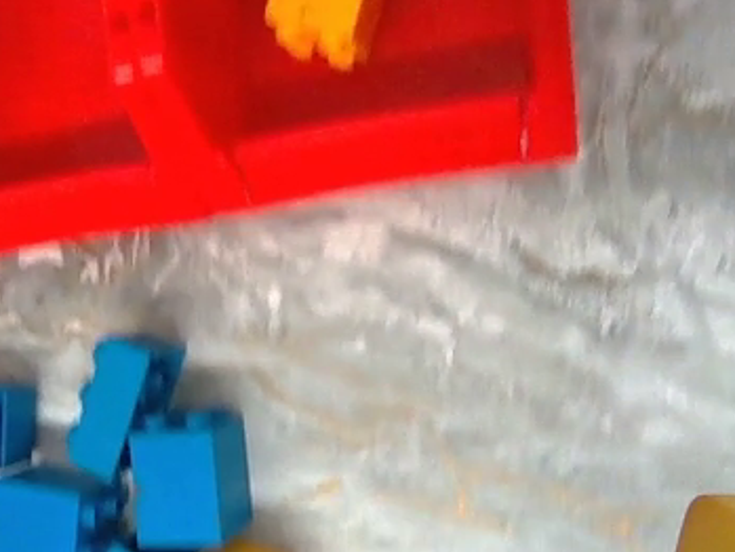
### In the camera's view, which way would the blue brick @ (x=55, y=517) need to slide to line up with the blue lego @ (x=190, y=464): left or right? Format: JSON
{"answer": "right"}

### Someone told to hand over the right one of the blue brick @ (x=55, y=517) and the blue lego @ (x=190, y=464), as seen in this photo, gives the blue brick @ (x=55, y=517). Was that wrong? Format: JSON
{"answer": "yes"}

